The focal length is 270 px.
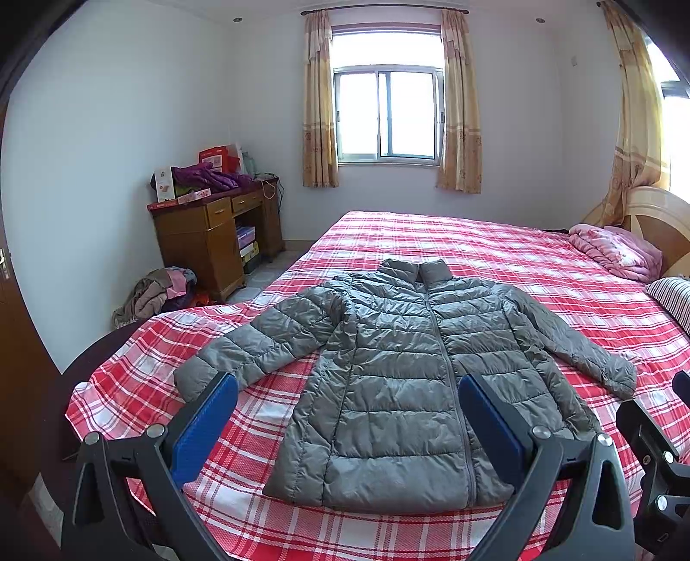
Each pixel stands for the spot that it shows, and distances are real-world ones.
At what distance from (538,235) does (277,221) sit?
2.209 m

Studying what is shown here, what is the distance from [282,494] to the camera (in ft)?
0.767

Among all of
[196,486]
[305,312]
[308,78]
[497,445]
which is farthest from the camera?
[308,78]

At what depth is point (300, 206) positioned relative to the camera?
2464 mm

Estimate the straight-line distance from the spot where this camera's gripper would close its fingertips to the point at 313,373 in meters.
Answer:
0.284

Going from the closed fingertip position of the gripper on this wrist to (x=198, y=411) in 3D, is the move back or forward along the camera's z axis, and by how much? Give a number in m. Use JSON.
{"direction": "back", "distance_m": 0.051}

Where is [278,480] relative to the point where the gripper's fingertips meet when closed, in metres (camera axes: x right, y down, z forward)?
(-0.078, 0.174, 0.114)

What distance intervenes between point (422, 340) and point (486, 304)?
0.210 metres

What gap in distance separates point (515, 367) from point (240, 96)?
3.065m

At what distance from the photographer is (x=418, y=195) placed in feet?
7.199

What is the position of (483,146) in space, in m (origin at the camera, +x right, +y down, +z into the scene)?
(1.193, -1.332, 1.816)

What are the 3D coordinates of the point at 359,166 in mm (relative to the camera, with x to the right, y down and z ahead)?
(113, -1190, 2183)

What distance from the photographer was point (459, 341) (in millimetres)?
462

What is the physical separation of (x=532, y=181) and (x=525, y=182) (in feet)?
0.279

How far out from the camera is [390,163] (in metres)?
2.123

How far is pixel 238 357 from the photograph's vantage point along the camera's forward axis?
0.432 metres

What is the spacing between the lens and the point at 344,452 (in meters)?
0.291

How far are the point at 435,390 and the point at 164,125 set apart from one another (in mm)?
2391

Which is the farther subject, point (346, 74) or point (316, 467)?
point (346, 74)

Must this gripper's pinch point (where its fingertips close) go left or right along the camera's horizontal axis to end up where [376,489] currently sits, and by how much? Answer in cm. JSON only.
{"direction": "right", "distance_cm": 3.3}

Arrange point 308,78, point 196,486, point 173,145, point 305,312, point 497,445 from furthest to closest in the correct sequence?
point 308,78, point 173,145, point 305,312, point 196,486, point 497,445

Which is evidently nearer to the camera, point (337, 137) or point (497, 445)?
point (497, 445)

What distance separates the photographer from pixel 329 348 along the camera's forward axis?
0.475 meters

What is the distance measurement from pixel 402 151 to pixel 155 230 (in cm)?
218.3

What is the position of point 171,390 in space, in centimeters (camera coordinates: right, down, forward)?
(-31.7, 16.7, 38.2)

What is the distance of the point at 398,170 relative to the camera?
2.132 metres

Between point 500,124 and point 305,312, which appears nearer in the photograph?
point 305,312
